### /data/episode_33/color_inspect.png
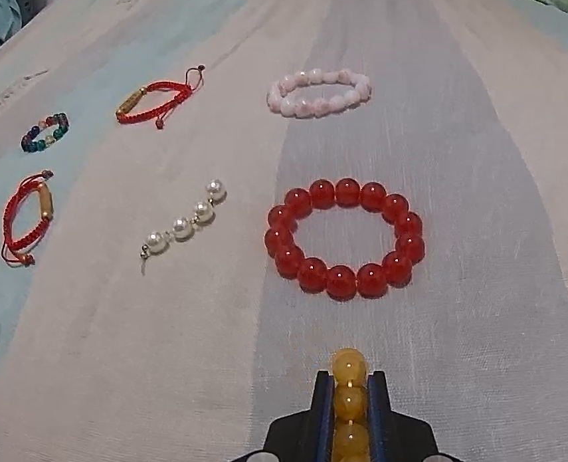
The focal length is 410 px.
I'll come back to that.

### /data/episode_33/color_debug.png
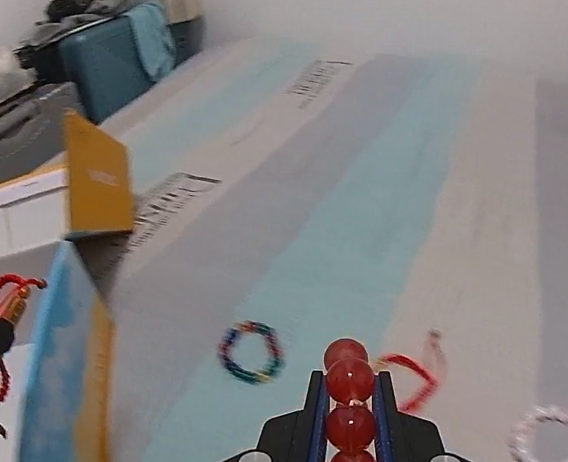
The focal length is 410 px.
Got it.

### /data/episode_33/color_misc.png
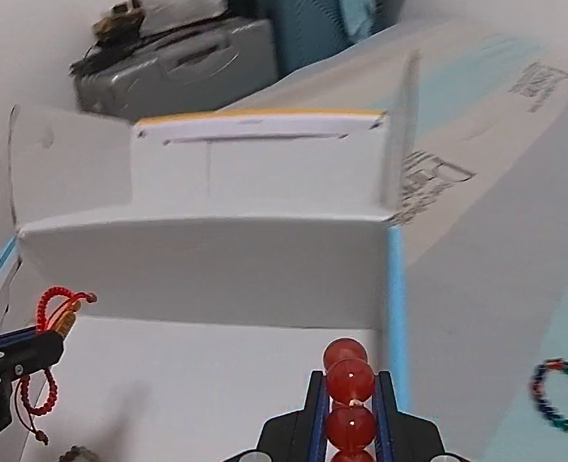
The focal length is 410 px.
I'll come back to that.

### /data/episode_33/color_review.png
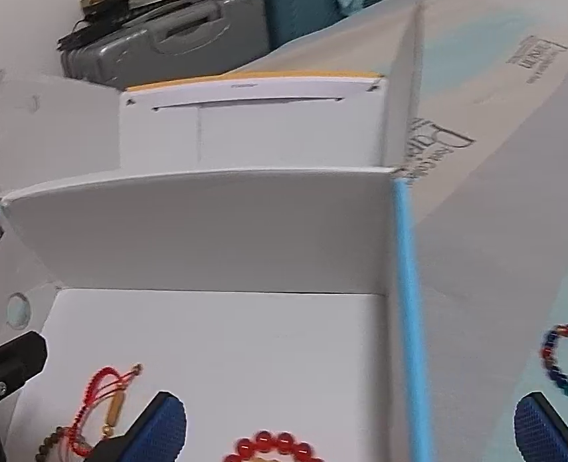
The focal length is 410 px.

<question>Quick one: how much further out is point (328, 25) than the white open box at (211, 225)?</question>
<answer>~746 millimeters.</answer>
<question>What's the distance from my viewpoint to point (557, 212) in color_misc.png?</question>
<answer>~444 millimeters.</answer>
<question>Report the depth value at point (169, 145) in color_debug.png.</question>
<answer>~787 millimeters.</answer>
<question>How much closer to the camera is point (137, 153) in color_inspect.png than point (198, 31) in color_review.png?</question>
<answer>517 millimeters.</answer>
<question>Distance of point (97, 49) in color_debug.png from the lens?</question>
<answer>~979 millimeters.</answer>
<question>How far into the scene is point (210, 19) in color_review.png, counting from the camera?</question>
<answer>~813 millimeters.</answer>
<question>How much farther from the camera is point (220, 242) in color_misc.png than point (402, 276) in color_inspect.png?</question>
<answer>128 millimeters.</answer>
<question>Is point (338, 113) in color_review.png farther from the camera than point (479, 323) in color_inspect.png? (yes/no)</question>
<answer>Yes.</answer>
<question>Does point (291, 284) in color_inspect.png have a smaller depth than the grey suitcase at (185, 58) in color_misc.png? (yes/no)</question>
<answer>Yes.</answer>
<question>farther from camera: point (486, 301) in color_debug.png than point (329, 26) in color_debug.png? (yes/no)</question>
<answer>No.</answer>
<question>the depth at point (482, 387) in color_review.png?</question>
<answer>~249 millimeters.</answer>
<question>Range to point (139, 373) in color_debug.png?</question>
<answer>~356 millimeters.</answer>
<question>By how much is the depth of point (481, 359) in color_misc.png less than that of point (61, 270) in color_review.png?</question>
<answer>59 millimeters.</answer>
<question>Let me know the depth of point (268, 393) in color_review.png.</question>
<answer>~272 millimeters.</answer>
